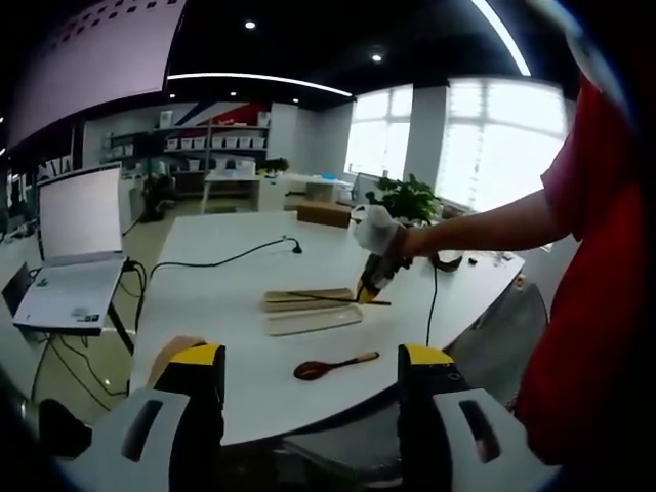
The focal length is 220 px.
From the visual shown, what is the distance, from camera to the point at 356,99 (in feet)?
13.53

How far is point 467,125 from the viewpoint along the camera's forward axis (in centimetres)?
199.7

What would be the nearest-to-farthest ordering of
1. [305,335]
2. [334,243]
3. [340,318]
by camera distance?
[305,335]
[340,318]
[334,243]

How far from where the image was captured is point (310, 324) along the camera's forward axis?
1.602ft

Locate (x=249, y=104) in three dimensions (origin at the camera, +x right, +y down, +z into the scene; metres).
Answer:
(-1.896, -3.871, 4.664)

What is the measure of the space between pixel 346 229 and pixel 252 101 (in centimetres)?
552.4

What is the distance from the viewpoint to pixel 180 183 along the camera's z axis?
453.9 centimetres

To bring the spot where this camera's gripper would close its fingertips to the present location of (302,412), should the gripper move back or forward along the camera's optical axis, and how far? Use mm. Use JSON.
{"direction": "forward", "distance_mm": 157}

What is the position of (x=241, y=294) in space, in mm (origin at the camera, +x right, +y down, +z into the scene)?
(-214, 125, 552)

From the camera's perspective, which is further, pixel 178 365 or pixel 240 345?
pixel 240 345

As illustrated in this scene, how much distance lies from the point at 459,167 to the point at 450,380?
3.02m

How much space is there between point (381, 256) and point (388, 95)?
14.052ft

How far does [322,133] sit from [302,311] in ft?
19.90

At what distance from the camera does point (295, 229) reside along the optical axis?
1.10 metres

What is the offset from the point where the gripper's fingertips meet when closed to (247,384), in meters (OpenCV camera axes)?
(-0.126, 0.191, 0.190)

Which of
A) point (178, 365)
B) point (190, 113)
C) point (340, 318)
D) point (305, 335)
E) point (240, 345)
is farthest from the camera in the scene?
point (190, 113)

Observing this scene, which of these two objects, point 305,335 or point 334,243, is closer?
point 305,335

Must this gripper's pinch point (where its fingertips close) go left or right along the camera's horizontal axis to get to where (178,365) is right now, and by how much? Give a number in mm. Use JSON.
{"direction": "left", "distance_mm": 63}

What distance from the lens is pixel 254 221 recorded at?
112.2 cm

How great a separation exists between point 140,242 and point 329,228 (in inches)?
112.11

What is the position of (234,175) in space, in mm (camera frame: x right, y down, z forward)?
(-1369, -1156, 3129)

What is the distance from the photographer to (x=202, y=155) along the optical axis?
4547 mm

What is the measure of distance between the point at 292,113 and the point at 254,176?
334.1cm

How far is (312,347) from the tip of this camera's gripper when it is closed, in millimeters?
339

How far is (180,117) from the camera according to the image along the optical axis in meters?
4.12

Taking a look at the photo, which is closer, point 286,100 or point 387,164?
point 387,164

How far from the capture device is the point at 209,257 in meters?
0.70
